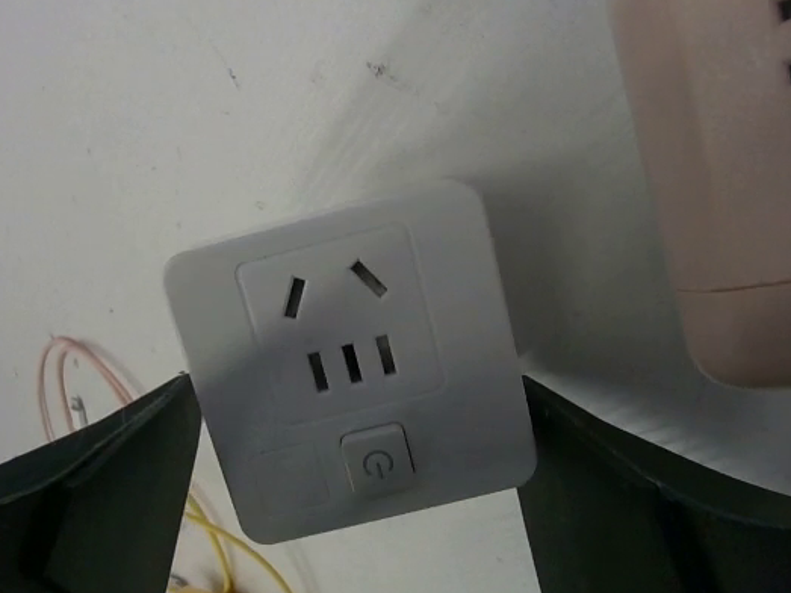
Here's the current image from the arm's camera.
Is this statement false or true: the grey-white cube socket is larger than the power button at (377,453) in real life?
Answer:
True.
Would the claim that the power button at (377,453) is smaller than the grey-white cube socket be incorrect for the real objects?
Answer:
No.
